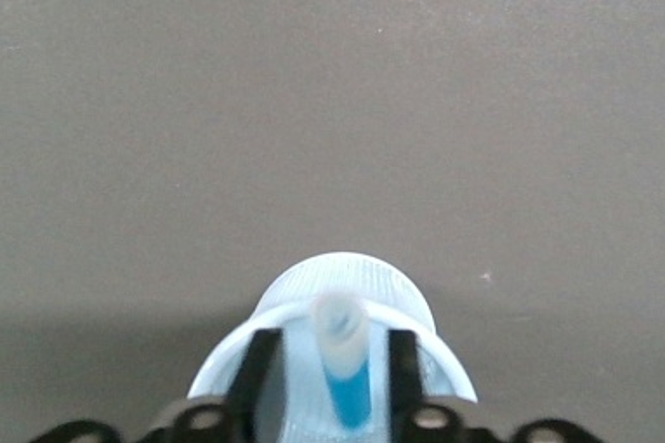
From this vantage point, how far off is the blue marker located at 342,325, in centimetres? A rough figure will do.
Answer:
20
